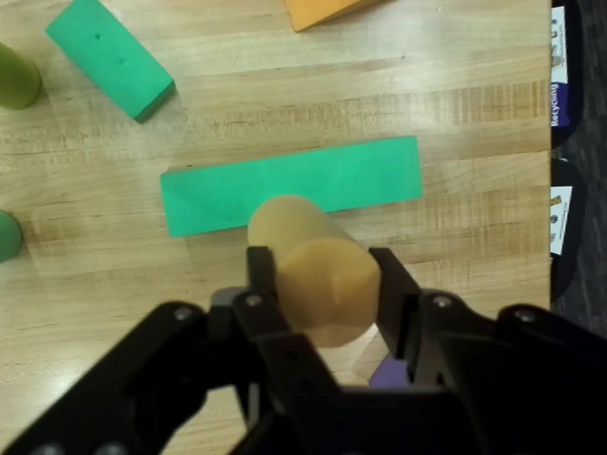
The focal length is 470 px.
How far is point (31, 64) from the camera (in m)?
0.308
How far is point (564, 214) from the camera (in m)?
0.867
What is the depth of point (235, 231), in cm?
34.6
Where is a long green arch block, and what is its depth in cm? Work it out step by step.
Location: (359, 175)
Edges: (164, 205), (419, 167)
Span in the image = sqrt((419 - 164)**2 + (205 - 167)**2) = 258 px
Actual span ~ 15.0 cm
Distance from the camera = focal length * actual span / span in the image = 470 * 15.0 / 258 = 27.3 cm
